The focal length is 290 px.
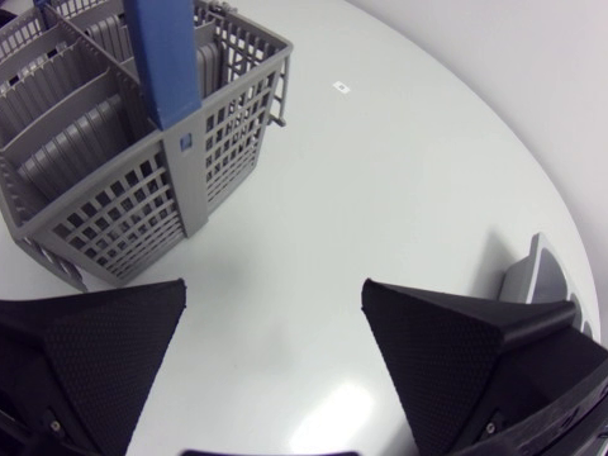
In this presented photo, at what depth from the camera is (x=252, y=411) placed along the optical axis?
16.1 cm

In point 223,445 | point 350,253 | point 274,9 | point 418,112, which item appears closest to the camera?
point 223,445

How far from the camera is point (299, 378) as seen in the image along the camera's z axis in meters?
0.177

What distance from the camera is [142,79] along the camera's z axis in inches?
2.77

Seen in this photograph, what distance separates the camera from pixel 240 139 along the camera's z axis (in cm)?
15.7

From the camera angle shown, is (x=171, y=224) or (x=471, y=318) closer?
(x=471, y=318)

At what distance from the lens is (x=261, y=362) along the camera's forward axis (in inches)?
6.89

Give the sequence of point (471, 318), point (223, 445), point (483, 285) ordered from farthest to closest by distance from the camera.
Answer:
1. point (483, 285)
2. point (223, 445)
3. point (471, 318)

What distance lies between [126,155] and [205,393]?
6.00 inches

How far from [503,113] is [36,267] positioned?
2.230ft

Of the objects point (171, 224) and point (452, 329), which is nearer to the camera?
point (452, 329)

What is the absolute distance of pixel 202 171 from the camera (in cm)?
13.5

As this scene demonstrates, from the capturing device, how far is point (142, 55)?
0.059m

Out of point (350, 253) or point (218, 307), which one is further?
point (350, 253)

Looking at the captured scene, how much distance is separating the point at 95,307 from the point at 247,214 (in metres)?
0.166

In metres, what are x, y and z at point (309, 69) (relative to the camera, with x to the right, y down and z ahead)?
(0.010, -0.184, 0.299)

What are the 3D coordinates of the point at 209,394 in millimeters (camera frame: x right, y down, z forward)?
(-58, 109, 157)

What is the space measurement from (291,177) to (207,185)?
0.090m

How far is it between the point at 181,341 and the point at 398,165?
0.246 meters

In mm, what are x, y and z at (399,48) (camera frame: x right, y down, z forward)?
(164, -288, 386)

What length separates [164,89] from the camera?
7.3cm

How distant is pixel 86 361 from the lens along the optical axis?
4.2 cm

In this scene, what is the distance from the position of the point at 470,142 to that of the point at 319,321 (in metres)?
0.313
